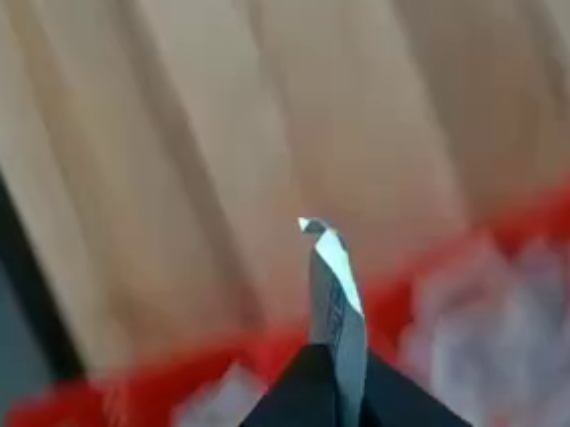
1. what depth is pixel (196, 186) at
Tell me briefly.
Approximately 27.1 cm.
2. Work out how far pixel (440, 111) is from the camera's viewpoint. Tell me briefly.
23.4 cm, roughly.
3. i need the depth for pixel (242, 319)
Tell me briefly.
Around 27.6 cm.
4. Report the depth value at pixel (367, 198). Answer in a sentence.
It's about 24.8 cm away.
